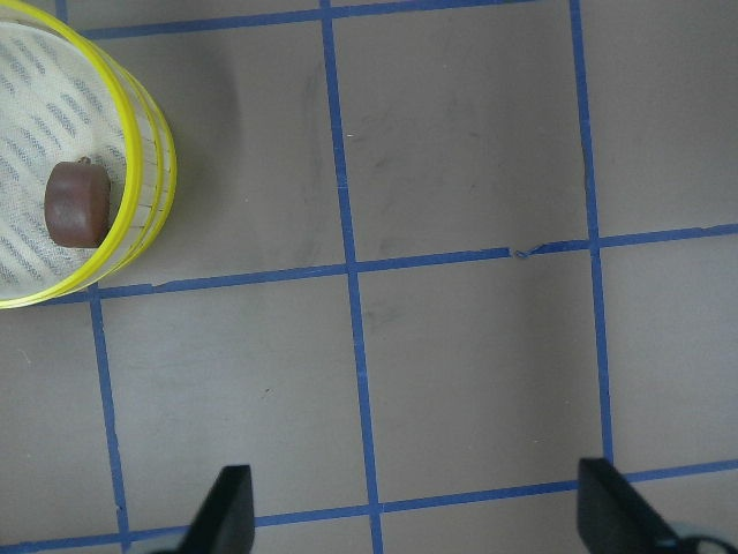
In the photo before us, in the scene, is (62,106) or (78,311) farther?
(78,311)

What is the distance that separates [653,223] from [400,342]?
271mm

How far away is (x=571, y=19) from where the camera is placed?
50.0cm

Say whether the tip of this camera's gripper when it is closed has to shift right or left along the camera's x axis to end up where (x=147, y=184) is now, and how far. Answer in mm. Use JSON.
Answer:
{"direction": "left", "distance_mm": 186}

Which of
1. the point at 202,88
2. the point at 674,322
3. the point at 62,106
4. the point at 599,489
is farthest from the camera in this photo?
the point at 674,322

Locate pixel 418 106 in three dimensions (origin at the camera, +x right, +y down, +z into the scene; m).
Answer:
(0.040, -0.157, 0.502)

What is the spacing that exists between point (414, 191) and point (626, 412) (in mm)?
306

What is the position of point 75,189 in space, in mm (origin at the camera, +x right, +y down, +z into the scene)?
(-218, -60, 385)

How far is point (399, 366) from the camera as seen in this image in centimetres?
51.8

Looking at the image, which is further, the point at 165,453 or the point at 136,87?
the point at 165,453

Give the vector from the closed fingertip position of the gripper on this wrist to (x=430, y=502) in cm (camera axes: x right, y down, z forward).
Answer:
(4.3, 16.7, 36.9)

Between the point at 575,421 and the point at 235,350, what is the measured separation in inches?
13.45

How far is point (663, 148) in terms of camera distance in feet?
1.675

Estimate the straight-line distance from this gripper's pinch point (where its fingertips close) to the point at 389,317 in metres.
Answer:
0.355

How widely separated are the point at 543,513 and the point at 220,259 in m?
0.406

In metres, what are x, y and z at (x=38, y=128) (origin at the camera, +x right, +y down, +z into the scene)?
(-0.258, -0.111, 0.406)

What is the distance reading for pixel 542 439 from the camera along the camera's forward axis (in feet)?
1.735

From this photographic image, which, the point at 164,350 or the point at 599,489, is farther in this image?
the point at 164,350

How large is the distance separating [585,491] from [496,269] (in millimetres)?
386

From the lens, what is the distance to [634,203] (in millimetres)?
514

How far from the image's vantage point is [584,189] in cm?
51.1

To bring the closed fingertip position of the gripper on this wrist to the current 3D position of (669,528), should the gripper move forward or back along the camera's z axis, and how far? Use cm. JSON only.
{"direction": "back", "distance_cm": 5.0}

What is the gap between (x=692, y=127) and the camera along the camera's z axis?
1.674ft

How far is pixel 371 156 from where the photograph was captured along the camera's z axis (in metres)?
0.503

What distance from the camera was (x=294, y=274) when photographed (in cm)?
50.8

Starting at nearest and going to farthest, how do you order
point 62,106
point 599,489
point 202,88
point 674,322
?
point 599,489 < point 62,106 < point 202,88 < point 674,322

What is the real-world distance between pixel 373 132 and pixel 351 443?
30.1 centimetres
